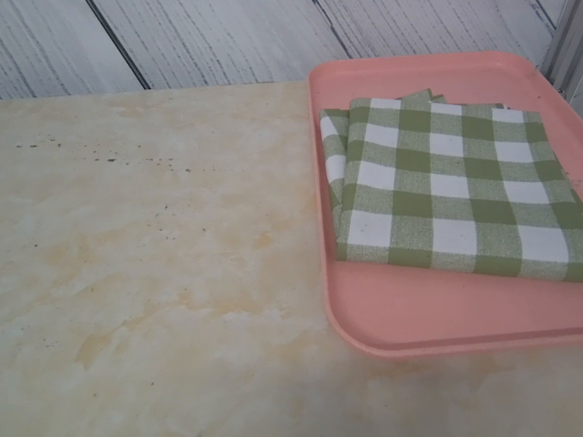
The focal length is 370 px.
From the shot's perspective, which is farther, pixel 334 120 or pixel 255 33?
pixel 255 33

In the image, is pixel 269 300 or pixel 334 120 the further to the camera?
pixel 334 120

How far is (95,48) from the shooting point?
40.8cm

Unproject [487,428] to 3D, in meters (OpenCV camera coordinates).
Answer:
(0.091, 0.091, 0.152)

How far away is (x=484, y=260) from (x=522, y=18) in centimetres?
28.6

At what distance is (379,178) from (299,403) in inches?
5.74

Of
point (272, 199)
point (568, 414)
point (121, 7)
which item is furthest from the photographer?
point (121, 7)

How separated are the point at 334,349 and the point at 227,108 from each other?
0.829 ft

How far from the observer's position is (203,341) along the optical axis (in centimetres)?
20.3

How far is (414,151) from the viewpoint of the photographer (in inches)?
10.38

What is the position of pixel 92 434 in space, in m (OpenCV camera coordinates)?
(-0.094, 0.096, 0.176)

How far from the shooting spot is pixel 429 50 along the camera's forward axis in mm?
382

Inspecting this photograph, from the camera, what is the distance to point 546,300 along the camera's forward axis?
18.7 cm

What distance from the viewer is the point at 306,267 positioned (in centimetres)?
22.8

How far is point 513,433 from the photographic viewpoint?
0.149 metres

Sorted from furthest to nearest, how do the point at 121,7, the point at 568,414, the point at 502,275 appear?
the point at 121,7 > the point at 502,275 > the point at 568,414

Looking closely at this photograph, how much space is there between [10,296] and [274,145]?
0.664 feet

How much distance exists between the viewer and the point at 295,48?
1.289 ft

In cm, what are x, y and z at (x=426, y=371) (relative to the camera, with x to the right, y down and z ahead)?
(6.9, 7.3, 17.3)

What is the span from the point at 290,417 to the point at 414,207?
136 millimetres

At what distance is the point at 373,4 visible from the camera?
366 mm

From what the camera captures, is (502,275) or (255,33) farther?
(255,33)

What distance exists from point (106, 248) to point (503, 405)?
0.254 m
